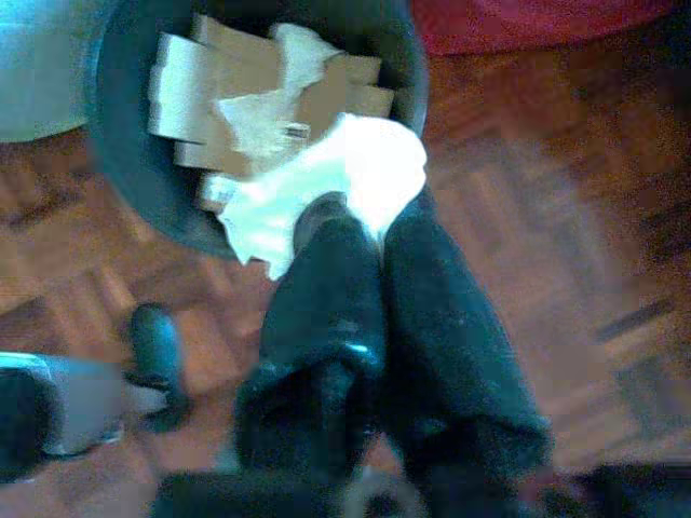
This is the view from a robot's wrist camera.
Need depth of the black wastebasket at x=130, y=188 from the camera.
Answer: 37.9 centimeters
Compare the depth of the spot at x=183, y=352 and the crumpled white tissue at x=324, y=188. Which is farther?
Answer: the spot at x=183, y=352
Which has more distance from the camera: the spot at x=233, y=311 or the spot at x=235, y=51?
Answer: the spot at x=233, y=311
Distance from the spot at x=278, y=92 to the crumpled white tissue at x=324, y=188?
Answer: 44.2 centimeters
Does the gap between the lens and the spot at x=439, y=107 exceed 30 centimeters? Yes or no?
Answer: yes
